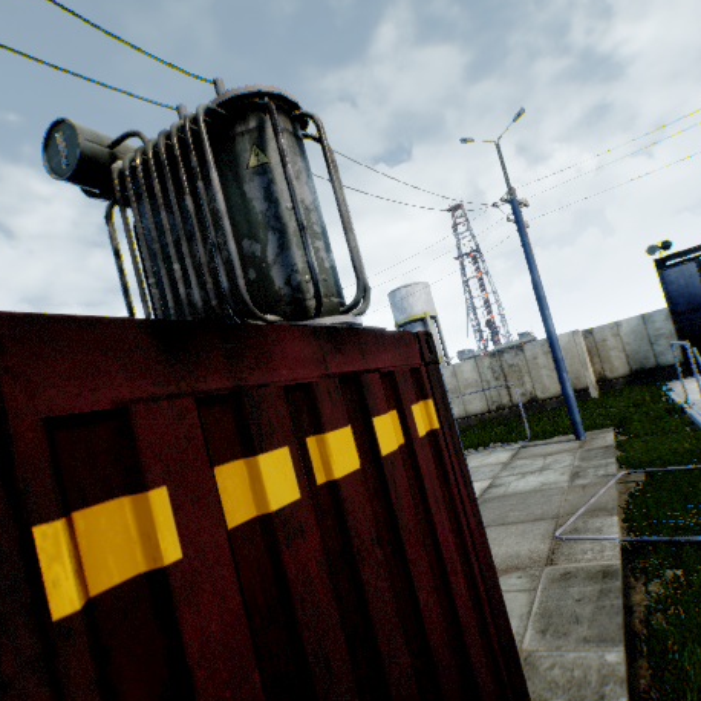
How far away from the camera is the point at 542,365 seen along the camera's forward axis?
2384 cm

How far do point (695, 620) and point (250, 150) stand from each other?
6782 mm

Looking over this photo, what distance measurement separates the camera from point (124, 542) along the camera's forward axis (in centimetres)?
99

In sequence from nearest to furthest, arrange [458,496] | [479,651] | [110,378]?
[110,378] → [479,651] → [458,496]

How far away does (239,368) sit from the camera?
1.40 metres

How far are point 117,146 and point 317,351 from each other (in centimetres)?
670

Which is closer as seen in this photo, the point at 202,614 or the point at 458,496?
the point at 202,614

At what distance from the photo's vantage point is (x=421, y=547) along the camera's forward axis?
2059 mm

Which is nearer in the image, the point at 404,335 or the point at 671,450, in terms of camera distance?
the point at 404,335

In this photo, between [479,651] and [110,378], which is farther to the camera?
[479,651]

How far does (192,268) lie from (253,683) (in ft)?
16.2

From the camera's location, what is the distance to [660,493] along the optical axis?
831cm

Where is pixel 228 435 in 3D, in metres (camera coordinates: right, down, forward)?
(-0.33, 0.23, 1.32)

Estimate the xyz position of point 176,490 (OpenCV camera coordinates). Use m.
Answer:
(-0.39, 0.32, 1.10)

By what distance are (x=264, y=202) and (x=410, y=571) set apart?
15.7 feet

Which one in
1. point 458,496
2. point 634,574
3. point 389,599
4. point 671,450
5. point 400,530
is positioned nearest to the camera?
point 389,599

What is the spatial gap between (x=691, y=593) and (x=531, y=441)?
1305 cm

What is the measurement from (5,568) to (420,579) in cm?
157

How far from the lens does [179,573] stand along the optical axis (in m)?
1.04

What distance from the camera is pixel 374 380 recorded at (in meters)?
2.11

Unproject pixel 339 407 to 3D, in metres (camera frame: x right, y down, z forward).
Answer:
(-0.04, 0.22, 1.80)

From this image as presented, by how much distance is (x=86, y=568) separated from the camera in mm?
913

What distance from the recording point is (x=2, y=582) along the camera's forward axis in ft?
2.50
